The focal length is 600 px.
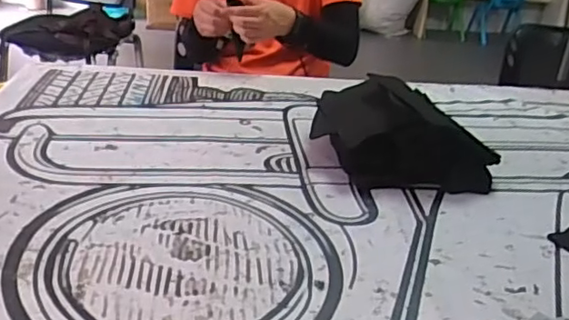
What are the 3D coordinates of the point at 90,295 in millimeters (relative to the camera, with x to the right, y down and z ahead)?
(-212, 147, 654)

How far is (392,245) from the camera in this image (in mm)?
803

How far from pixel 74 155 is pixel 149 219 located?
0.760ft

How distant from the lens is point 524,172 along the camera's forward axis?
1.076m

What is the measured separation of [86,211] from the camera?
2.625 feet

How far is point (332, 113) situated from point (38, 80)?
24.41 inches

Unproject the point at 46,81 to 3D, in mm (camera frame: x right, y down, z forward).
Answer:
(-488, -161, 1229)

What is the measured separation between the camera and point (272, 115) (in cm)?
118.0

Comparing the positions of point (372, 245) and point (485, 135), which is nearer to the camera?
point (372, 245)

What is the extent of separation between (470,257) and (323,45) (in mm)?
1000

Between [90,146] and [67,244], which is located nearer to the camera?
[67,244]

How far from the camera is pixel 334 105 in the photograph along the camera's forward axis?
1.045m

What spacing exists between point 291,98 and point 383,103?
0.350 metres

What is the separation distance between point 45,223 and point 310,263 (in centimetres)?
34.2

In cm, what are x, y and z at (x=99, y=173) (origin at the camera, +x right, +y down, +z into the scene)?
(-28.0, 2.0, 90.6)

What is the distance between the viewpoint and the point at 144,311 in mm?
638

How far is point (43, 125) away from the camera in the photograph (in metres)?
1.043

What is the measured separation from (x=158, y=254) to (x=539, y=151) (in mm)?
789

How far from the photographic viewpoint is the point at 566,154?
1.153 m

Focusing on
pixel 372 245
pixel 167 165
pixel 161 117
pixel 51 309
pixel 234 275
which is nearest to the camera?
pixel 51 309

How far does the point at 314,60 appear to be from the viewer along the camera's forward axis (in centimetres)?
175.3

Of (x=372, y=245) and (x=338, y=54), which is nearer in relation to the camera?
(x=372, y=245)

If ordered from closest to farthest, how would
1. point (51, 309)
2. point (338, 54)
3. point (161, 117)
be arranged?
point (51, 309) < point (161, 117) < point (338, 54)
